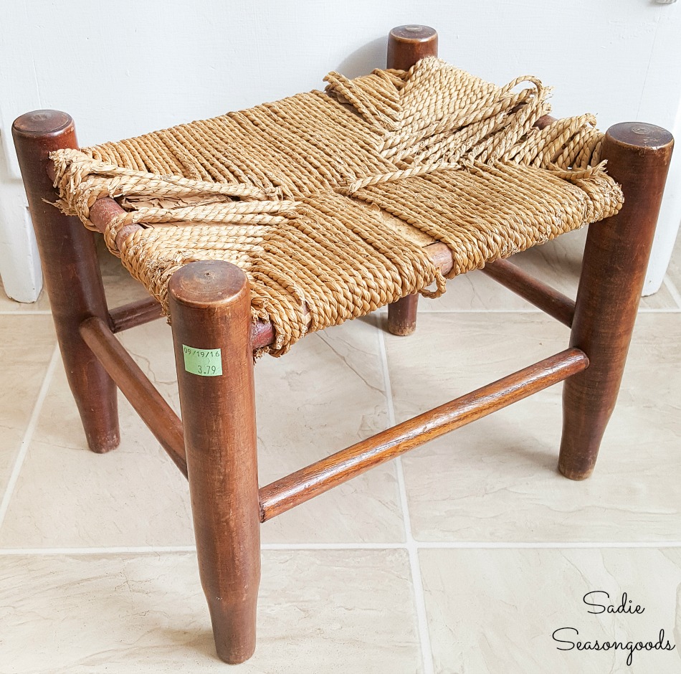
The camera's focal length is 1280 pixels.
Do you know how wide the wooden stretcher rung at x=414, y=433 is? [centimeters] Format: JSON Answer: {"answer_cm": 1.8}
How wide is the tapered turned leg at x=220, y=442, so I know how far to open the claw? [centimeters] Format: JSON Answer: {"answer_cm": 4.0}
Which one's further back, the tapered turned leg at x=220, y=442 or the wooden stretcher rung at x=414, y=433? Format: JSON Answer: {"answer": "wooden stretcher rung"}
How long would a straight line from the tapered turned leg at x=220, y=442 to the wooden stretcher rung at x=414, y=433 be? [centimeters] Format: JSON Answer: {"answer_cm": 16.5}
